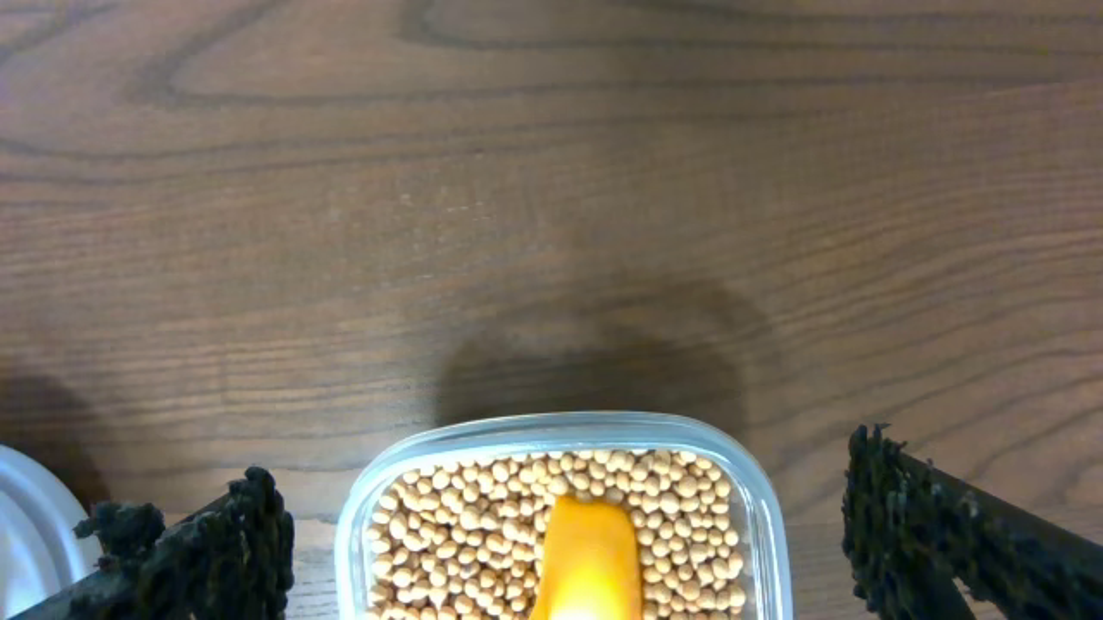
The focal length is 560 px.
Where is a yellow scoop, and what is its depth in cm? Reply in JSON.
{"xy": [592, 591], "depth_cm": 18.5}
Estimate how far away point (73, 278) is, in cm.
28.0
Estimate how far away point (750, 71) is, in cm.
25.7
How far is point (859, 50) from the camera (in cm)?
25.4
